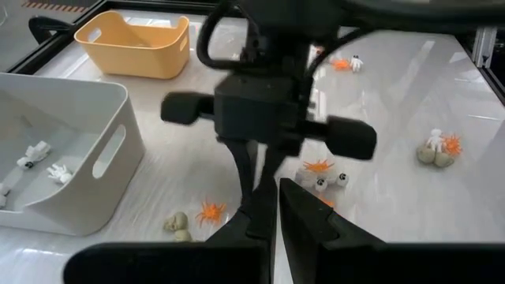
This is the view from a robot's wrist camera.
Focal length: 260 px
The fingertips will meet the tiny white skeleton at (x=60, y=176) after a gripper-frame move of 0.216 metres to the left, 0.068 metres down and 0.142 metres forward.
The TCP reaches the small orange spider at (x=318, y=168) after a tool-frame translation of 0.061 metres to the right, 0.068 metres down and 0.165 metres forward.
